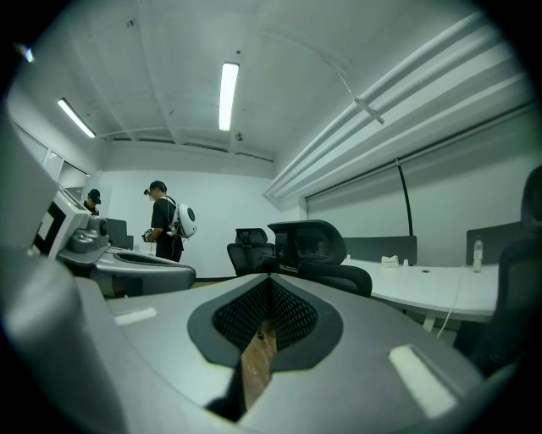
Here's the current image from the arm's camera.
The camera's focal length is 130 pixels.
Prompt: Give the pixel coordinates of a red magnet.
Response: There isn't a red magnet in this view.

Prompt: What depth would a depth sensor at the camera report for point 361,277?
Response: Maybe 0.29 m.

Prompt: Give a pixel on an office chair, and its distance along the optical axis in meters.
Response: 318,250, 0.42 m

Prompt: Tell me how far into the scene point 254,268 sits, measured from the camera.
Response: Depth: 1.16 m.

